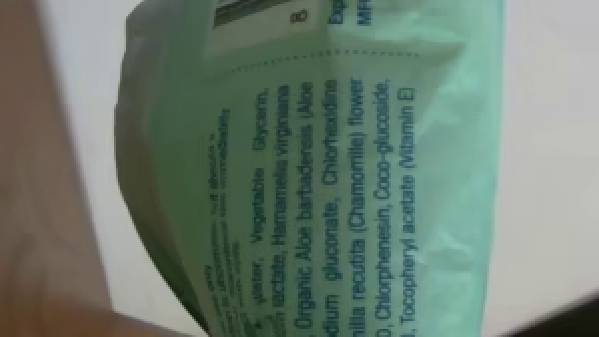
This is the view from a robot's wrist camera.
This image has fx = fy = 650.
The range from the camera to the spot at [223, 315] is 7.4 cm.
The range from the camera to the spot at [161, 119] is 8.5 cm.
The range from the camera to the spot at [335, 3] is 7.0 cm.
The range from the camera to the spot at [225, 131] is 7.5 cm.
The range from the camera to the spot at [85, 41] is 31.3 cm.
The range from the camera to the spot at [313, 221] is 6.7 cm.
